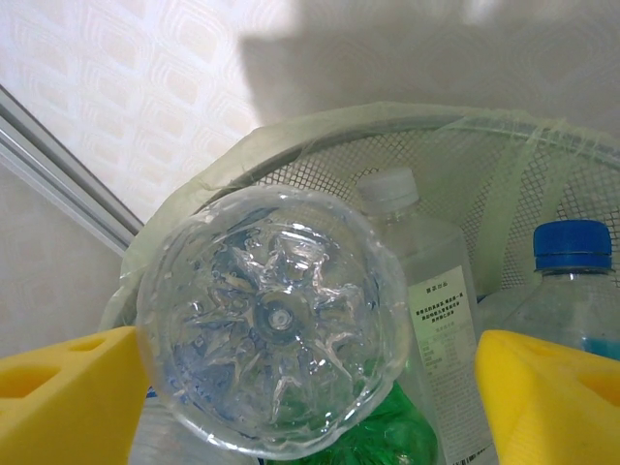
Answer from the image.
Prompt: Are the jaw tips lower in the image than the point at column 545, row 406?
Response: No.

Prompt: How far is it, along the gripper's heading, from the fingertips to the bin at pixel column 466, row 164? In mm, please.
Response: Along where the gripper points, the separation between its tips and the bin at pixel column 466, row 164 is 122 millimeters.

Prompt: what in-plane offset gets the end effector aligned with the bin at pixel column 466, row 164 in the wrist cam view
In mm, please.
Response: In the plane at right angles to the fingers, the tool must move to align with the bin at pixel column 466, row 164 by 79 millimeters right and 6 millimeters up.

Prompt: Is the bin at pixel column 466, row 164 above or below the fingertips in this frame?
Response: In the frame, the bin at pixel column 466, row 164 is above the fingertips.

